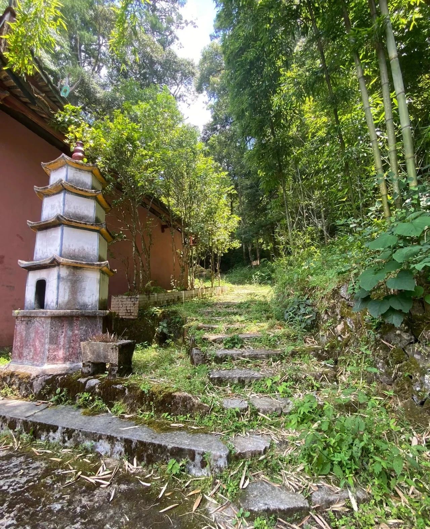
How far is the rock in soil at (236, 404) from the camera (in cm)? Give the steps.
Opposite edges: (221, 402), (248, 406)
Physical size ≈ 20.3 cm
Apparent size = √((248 − 221)² + (406 − 402)²) = 27 px
Focal length ≈ 260 px
Depth = focal length × physical size / apparent size = 260 × 20.3 / 27 = 195.5 cm
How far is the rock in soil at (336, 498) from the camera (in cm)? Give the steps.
Opposite edges: (311, 502), (365, 491)
Physical size ≈ 28.5 cm
Apparent size = √((365 − 311)² + (502 − 491)²) = 55 px
Depth = focal length × physical size / apparent size = 260 × 28.5 / 55 = 134.7 cm
